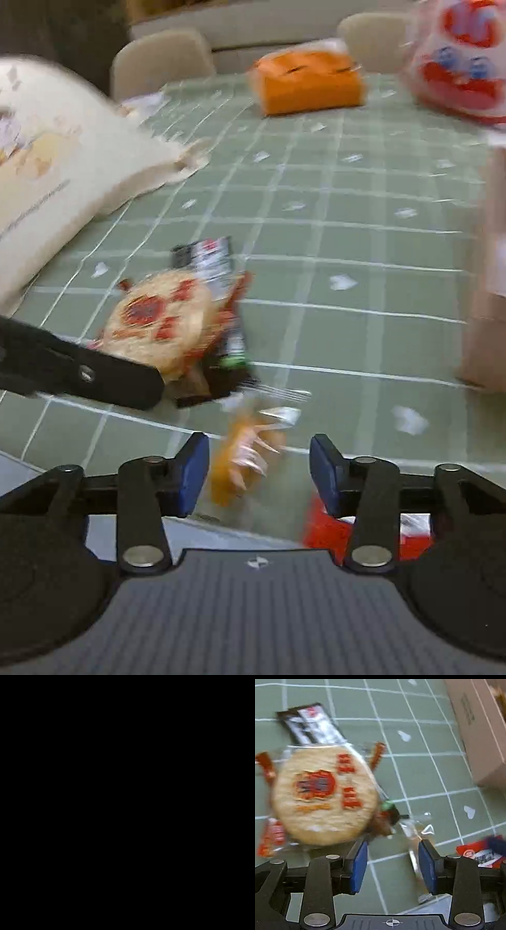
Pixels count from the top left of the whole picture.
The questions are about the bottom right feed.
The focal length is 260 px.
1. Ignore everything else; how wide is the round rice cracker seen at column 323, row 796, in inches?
Looks like 3.1 inches.
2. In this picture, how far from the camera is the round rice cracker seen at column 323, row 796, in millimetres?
Looks like 177 millimetres.
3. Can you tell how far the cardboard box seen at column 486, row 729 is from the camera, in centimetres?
That's 27.6 centimetres.
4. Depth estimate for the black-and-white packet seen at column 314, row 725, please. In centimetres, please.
It's about 21.9 centimetres away.
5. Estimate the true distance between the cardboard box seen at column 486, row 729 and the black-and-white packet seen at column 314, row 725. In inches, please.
They're about 7.4 inches apart.
